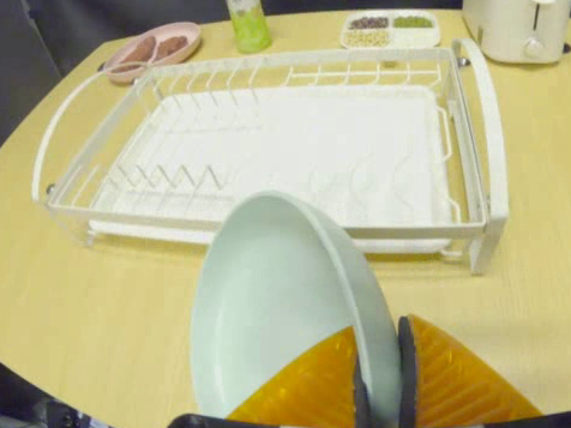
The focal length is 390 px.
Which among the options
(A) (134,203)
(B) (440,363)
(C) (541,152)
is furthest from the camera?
(A) (134,203)

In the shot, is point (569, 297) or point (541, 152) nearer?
point (569, 297)

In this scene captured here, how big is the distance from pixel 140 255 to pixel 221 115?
8.97 inches

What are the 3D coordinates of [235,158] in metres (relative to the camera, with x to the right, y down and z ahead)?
(-0.057, -0.068, 0.424)

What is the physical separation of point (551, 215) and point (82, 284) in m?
0.472

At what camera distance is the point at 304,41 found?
0.610 meters

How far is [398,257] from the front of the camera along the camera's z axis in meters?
0.309

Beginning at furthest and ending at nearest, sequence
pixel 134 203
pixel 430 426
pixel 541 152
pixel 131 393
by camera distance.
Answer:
pixel 134 203, pixel 541 152, pixel 131 393, pixel 430 426

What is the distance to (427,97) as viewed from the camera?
418 millimetres

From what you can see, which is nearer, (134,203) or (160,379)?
(160,379)

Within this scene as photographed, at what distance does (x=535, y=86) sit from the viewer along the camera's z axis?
1.343 feet

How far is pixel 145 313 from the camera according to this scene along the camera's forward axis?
1.065ft

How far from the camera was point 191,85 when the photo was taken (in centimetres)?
55.1

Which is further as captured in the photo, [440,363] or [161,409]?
[161,409]

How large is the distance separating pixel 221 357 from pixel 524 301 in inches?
8.96

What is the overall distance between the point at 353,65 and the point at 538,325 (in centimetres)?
45.2

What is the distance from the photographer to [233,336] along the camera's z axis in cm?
23.9

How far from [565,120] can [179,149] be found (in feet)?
1.553

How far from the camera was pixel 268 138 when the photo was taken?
1.420 feet

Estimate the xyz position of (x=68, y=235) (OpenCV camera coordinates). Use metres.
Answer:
(-0.268, 0.038, 0.415)

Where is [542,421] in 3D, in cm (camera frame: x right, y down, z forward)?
(5.1, 5.6, 5.9)

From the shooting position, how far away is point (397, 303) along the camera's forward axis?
0.282 meters

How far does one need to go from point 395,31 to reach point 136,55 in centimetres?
52.6
